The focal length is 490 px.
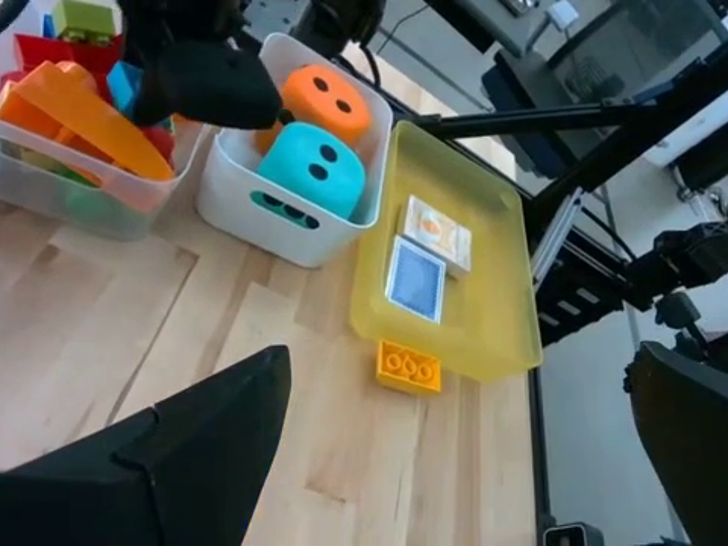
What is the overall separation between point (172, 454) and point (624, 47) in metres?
2.221

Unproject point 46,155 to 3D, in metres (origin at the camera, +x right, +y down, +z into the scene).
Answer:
(-0.186, -0.069, 0.309)

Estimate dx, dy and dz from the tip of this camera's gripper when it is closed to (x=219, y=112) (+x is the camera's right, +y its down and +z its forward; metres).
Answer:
(-0.101, -0.110, 0.177)

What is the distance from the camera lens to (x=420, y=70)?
97.74 inches

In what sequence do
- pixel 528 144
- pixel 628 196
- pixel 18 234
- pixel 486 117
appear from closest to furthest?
pixel 18 234
pixel 486 117
pixel 528 144
pixel 628 196

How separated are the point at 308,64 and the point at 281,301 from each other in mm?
233

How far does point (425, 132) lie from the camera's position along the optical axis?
555mm

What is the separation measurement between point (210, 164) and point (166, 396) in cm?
16.6

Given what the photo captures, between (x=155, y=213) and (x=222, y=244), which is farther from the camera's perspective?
(x=222, y=244)

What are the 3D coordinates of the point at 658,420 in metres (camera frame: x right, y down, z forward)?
(0.056, 0.028, 0.087)

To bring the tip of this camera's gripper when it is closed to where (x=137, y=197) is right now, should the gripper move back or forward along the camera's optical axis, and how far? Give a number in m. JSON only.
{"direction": "forward", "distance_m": 0.231}

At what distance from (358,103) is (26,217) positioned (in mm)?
284

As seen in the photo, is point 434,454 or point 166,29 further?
point 434,454

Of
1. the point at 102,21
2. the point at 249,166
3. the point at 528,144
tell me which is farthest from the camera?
the point at 528,144

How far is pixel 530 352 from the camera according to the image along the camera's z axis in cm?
45.4

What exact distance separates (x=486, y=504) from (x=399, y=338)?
0.164 m

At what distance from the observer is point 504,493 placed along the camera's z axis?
43.7 centimetres

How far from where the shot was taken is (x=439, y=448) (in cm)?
42.6

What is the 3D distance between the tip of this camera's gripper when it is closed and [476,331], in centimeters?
42.3

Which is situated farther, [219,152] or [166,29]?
[219,152]

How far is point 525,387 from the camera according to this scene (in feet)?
1.722

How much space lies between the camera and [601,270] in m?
0.732

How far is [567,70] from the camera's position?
1.979 metres

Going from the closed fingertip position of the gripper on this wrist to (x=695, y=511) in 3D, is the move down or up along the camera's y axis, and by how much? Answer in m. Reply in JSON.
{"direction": "down", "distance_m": 0.021}

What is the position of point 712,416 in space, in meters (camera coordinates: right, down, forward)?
(0.055, 0.023, 0.072)

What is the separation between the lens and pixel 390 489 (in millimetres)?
382

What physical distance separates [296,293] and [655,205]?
12.728ft
